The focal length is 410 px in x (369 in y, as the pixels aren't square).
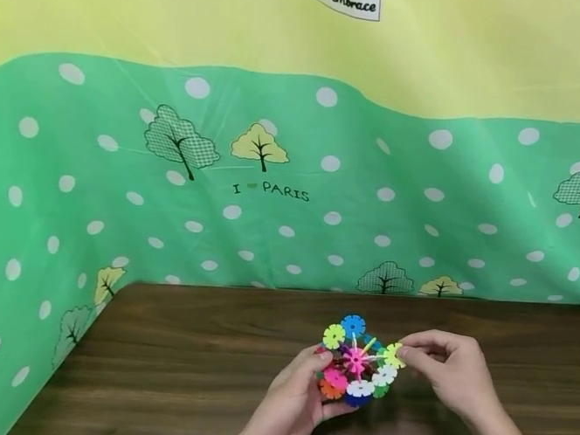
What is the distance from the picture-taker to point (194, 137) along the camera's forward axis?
55.8 cm

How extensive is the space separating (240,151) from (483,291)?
0.487 meters

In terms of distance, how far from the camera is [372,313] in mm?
679

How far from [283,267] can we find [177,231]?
18.6 cm

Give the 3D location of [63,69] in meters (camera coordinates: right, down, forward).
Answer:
(-0.257, -0.192, 0.545)

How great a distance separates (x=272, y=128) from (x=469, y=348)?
1.254 ft

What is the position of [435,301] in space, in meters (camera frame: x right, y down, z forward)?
(0.262, 0.172, 0.706)

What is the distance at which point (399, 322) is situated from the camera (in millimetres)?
646

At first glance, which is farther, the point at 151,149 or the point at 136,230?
the point at 136,230

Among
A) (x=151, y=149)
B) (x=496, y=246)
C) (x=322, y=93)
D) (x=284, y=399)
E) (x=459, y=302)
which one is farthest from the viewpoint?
(x=459, y=302)

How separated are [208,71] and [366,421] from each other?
532 millimetres

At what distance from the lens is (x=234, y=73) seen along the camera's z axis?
50.2cm

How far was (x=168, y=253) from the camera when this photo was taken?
764 millimetres

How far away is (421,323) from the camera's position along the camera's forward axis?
641mm

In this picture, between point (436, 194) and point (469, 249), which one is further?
point (469, 249)

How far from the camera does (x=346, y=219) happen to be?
631 millimetres

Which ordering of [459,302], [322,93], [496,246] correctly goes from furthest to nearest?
[459,302] > [496,246] > [322,93]

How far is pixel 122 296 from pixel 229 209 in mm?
315

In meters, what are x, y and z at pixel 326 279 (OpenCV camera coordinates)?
(0.067, 0.126, 0.746)

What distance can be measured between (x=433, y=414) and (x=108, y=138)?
1.986 ft

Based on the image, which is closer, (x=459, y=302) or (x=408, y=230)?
(x=408, y=230)

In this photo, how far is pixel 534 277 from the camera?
0.583m

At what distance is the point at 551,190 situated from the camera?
0.513 metres
